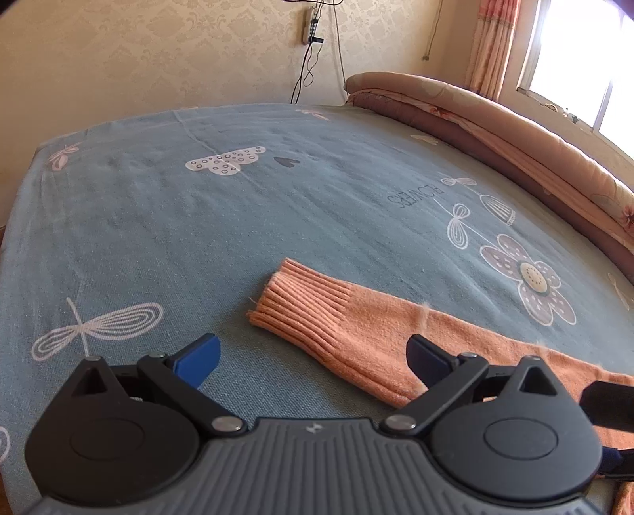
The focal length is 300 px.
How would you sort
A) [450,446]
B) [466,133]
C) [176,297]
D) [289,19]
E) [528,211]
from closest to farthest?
[450,446], [176,297], [528,211], [466,133], [289,19]

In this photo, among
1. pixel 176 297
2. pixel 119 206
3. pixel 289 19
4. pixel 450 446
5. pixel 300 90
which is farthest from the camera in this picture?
pixel 300 90

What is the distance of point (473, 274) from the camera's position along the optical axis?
29.7cm

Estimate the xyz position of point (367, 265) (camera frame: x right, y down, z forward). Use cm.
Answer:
(5.0, -0.2, 27.4)

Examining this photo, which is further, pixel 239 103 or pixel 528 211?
pixel 239 103

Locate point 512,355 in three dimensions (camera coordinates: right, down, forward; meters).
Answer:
(0.175, 0.078, 0.210)

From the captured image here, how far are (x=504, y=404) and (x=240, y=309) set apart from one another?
183 millimetres

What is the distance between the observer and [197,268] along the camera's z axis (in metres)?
0.23

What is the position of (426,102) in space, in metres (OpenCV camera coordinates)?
(0.355, -0.522, 0.782)

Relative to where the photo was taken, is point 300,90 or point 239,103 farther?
point 300,90

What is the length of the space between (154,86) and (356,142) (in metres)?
0.93

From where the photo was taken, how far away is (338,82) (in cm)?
147.3

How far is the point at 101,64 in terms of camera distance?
26.66 inches

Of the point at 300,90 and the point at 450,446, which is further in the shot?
the point at 300,90

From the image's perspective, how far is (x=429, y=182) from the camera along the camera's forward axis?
1.548 feet

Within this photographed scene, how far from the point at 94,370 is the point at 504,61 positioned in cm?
256.5

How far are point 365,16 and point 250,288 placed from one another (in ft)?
6.00

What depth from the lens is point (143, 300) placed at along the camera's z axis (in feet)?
0.66

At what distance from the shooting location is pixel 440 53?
1.78m

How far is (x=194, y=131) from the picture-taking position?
1.548 ft

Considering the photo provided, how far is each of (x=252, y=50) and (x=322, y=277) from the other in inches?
51.57

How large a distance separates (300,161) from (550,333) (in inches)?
16.31

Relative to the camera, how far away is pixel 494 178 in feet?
2.05
